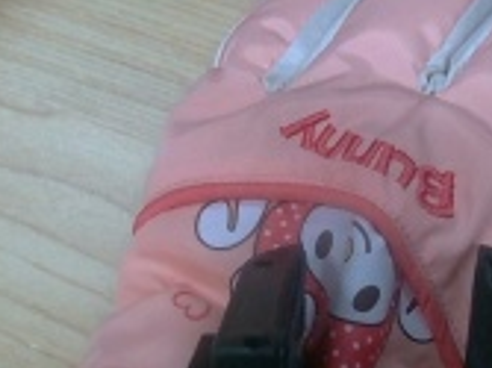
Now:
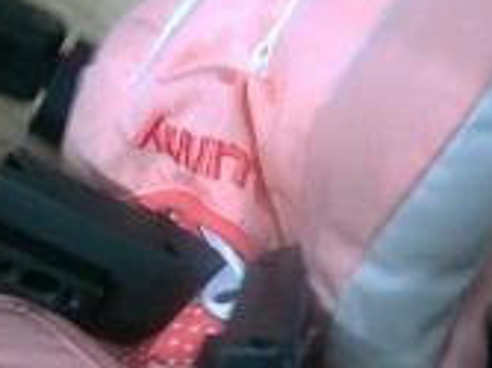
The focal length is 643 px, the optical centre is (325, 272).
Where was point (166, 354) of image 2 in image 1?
out of view
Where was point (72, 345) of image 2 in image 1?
out of view
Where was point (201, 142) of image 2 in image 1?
moved
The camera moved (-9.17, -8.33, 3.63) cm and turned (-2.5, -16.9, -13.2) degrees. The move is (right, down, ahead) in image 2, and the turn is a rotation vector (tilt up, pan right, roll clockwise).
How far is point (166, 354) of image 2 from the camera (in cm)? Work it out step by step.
Same point in image 1: out of view, so can't triangulate
Depth by eye ≈ 9.5 cm
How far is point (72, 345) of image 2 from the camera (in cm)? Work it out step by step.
Same point in image 1: out of view, so can't triangulate
Depth by eye ≈ 8.9 cm
